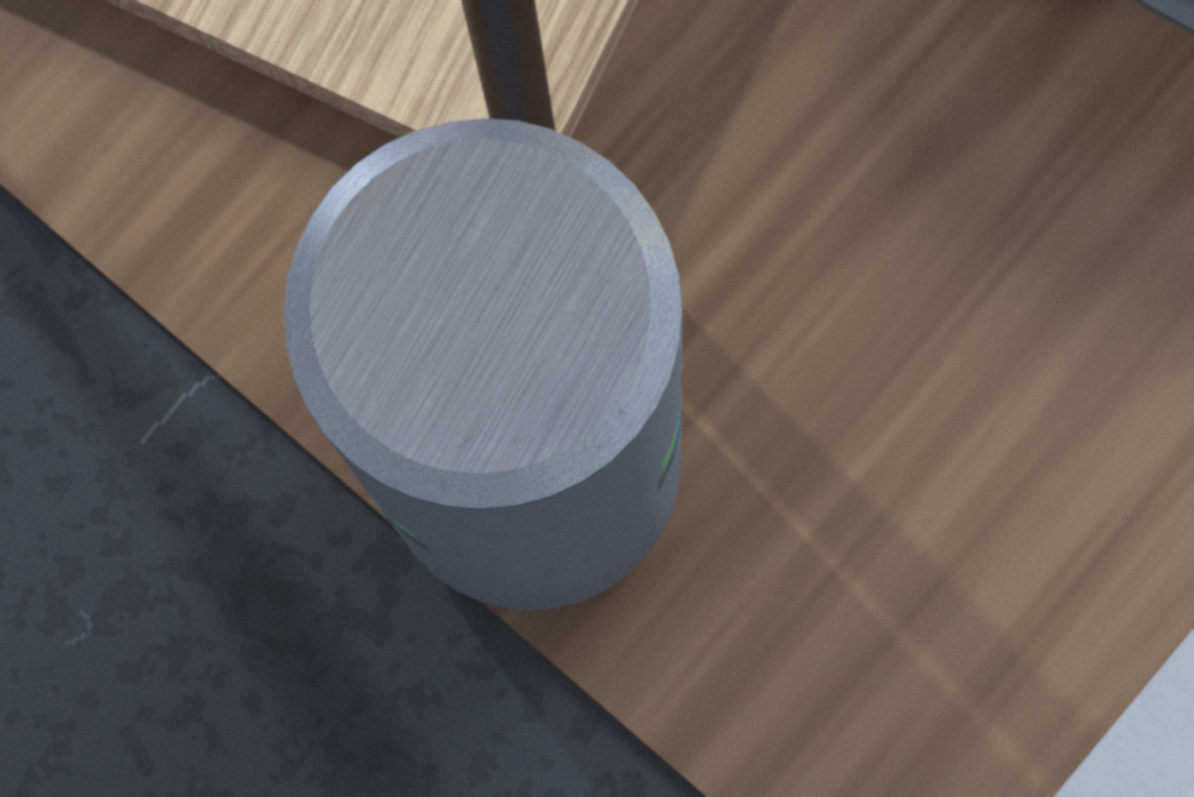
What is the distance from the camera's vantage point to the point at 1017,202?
19.63 inches

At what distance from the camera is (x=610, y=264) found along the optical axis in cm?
36.1

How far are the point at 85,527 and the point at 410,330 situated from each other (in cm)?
15.4

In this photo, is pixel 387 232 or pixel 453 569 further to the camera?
pixel 453 569

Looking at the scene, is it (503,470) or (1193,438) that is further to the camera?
(1193,438)

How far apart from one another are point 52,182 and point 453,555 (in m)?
0.13

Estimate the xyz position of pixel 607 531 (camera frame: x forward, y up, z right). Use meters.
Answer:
(0.418, -0.020, 0.002)

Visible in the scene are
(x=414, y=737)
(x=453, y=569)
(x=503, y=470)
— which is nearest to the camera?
(x=503, y=470)

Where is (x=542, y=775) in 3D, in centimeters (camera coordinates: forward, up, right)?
(48.4, -6.6, -1.0)

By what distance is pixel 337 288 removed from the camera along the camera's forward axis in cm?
36.2

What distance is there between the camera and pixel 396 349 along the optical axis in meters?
0.36

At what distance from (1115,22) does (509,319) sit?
0.619 feet

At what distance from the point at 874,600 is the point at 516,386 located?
0.15m

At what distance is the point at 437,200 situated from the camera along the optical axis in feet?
1.19

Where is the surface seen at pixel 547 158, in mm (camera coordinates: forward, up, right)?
(364, 32, -7)

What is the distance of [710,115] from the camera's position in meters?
0.50

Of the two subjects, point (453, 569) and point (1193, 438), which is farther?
point (1193, 438)

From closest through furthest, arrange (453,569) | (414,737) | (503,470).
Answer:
1. (503,470)
2. (453,569)
3. (414,737)

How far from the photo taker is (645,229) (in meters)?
0.36

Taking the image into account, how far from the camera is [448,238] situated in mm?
362

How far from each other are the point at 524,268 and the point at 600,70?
14.7cm

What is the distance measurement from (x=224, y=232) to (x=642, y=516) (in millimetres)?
113

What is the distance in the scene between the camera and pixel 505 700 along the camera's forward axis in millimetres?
487
